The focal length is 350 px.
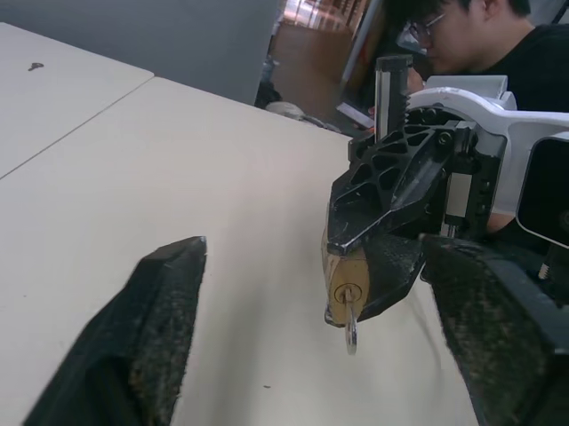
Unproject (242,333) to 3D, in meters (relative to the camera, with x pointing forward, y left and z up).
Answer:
(0.225, 0.027, -0.077)

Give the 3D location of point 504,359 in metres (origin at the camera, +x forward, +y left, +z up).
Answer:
(0.066, -0.042, -0.028)

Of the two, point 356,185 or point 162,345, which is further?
point 356,185

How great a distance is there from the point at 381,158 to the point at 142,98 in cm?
41.6

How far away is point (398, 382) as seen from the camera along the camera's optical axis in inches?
9.17

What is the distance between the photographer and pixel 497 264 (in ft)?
0.236

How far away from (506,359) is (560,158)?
0.097 m

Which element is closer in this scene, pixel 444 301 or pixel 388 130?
pixel 444 301

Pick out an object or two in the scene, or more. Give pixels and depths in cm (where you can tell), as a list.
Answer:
- person (480,44)
- tiny silvery key (349,330): 10.7 cm

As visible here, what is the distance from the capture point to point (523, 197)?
14.1 centimetres

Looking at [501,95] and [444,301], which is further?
[501,95]

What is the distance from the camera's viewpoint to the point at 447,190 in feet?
0.489

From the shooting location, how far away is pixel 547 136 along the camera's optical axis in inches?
5.22

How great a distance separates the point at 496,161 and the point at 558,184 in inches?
0.88

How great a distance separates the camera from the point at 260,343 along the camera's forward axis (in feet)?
0.734

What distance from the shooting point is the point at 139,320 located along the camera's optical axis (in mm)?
62

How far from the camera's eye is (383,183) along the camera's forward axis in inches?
4.44

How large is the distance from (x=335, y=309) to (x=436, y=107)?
0.109 m
